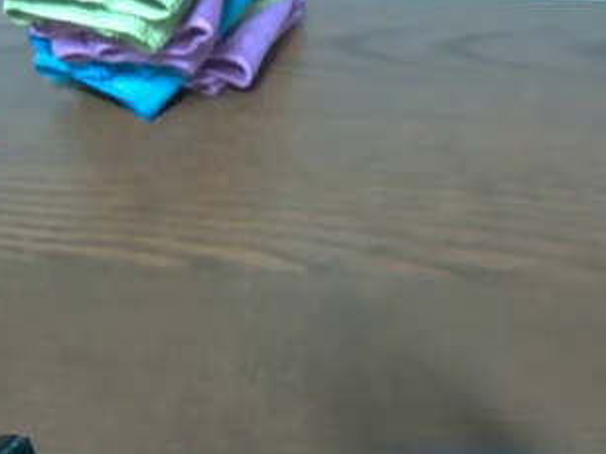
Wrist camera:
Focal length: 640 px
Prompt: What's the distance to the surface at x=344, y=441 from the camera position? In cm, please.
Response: 25.1 cm

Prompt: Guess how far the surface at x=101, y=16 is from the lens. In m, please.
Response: 0.379 m

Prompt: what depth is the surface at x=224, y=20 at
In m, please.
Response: 0.440 m

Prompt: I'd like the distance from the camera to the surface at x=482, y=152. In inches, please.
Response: 15.5 in

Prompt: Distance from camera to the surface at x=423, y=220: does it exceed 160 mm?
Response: yes

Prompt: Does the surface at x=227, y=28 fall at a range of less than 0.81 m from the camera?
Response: yes

